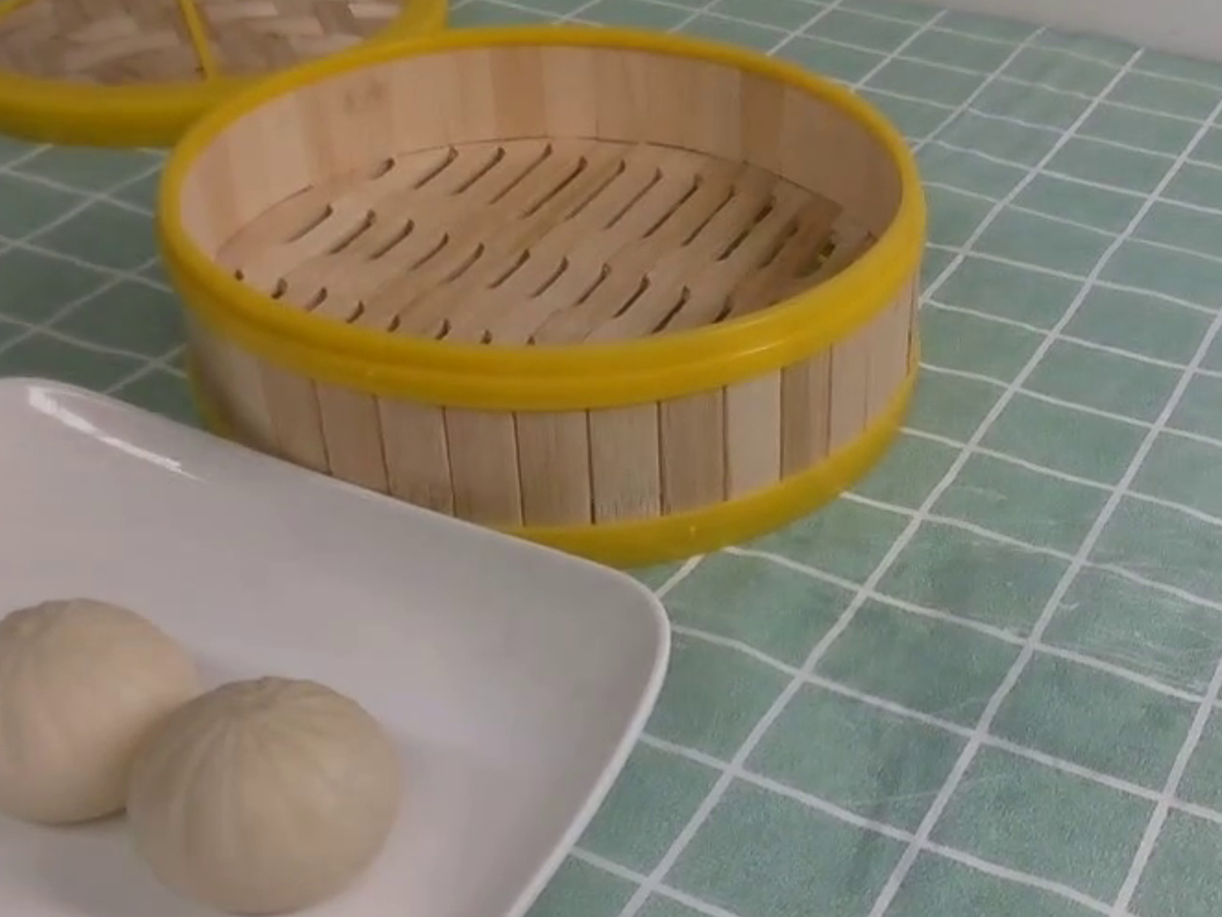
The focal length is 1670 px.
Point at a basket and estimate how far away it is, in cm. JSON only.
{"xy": [544, 241], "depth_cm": 55.2}
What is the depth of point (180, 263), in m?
0.45
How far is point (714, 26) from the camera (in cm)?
77.3
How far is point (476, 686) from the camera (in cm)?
41.1
